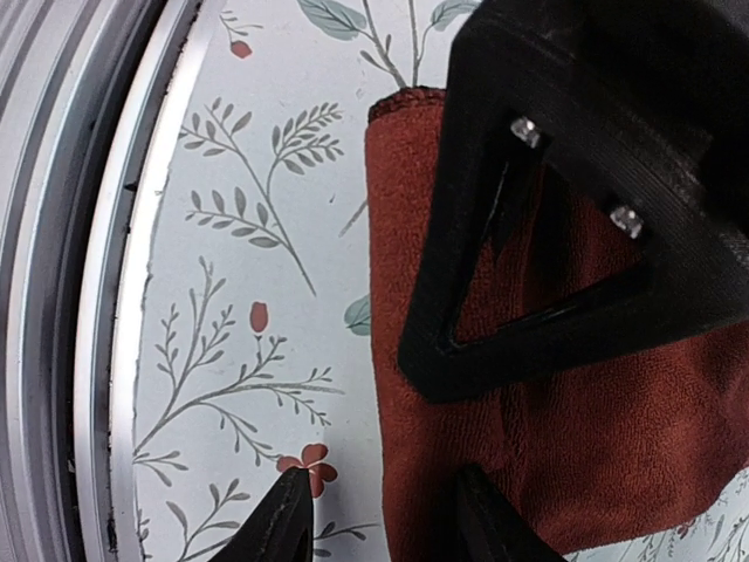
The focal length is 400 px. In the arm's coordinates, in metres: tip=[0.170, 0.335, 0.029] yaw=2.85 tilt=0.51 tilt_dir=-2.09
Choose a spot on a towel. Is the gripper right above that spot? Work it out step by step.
Towel: at (617, 450)
Going straight down, the gripper lands at: (378, 473)
Error right in the picture: about 0.074 m
Error up in the picture: about -0.003 m
Picture right, in the arm's axes = (cos(yaw), sin(yaw)) = (cos(2.85), sin(2.85)) = (-0.958, 0.287)
Picture up, in the arm's axes = (-sin(yaw), cos(yaw)) = (-0.287, -0.958)
Move = error right * picture right + error up * picture up = 0.074 * (-0.958, 0.287) + (-0.003) * (-0.287, -0.958) = (-0.070, 0.024) m
Target = tip + move = (0.170, 0.335) + (-0.070, 0.024) = (0.100, 0.359) m
Distance to move = sqrt((-0.070)^2 + 0.024^2) = 0.074 m
Lined up (within 0.02 m)? 0.074 >= 0.02, so no
